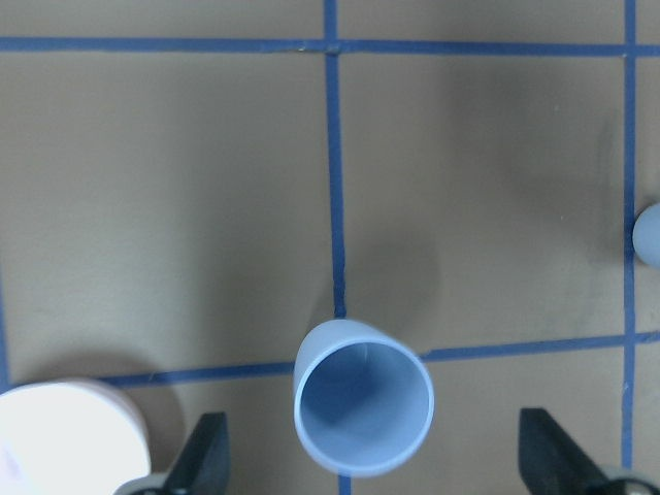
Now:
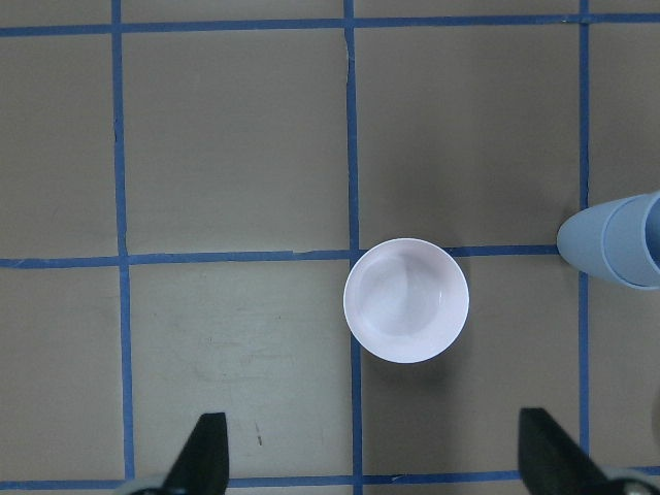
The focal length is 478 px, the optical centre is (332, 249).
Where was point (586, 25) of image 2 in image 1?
[334, 55]
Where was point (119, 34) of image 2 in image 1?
out of view
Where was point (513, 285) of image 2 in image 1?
[244, 423]
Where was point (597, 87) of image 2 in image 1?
[352, 143]
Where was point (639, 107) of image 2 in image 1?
[411, 171]
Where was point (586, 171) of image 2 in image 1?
[340, 261]
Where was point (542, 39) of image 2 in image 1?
[272, 75]
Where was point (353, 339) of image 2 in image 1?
out of view
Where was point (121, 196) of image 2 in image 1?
out of view
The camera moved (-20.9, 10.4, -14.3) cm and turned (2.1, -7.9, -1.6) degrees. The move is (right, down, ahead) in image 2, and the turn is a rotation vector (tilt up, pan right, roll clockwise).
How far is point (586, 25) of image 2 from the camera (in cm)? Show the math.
In image 1: (334, 55)
Lens distortion: small
With the camera's turn undone = (334, 55) rotated by (-2.1, 7.9, 1.6) degrees = (405, 74)
Disparity in x = 405 - 586 = -181 px
Pixels from centre = 405 - 332 = 73 px
Depth = (focal length * move right - pixels from centre * move ahead) / disparity = (478 * (-20.9) - 73 * (-14.3)) / (-181) = (-9990.2 - (-1043.9)) / (-181) = -8946.3 / (-181) = 49.4 cm
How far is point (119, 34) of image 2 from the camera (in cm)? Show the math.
In image 1: out of view, so can't triangulate
Depth: about 49.1 cm
